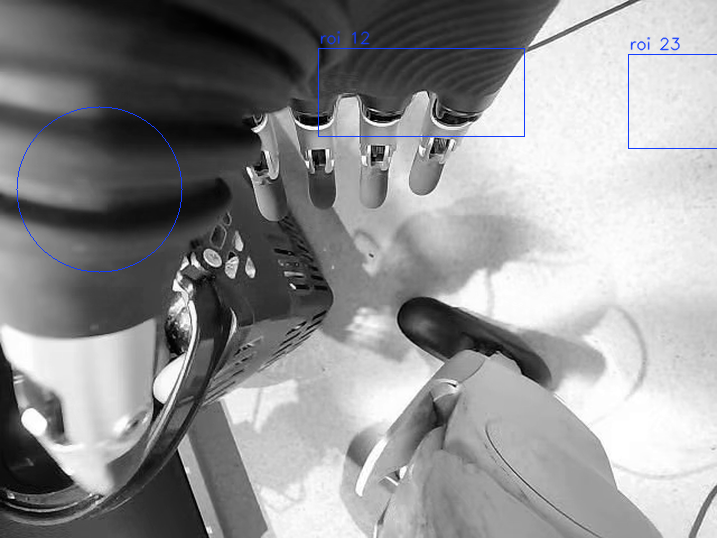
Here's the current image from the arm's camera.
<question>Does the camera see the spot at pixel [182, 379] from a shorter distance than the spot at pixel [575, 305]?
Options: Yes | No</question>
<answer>Yes</answer>
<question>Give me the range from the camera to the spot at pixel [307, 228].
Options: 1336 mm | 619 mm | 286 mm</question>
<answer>619 mm</answer>
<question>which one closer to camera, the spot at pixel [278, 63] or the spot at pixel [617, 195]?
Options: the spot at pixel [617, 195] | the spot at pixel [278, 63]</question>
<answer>the spot at pixel [278, 63]</answer>
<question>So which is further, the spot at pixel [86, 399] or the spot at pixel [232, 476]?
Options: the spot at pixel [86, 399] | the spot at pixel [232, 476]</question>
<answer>the spot at pixel [232, 476]</answer>
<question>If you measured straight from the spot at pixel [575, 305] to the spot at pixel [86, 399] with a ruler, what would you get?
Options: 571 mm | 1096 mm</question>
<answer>571 mm</answer>
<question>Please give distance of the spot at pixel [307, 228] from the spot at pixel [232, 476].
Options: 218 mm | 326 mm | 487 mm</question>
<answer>487 mm</answer>
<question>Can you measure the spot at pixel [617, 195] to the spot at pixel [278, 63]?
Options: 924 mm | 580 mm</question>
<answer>580 mm</answer>
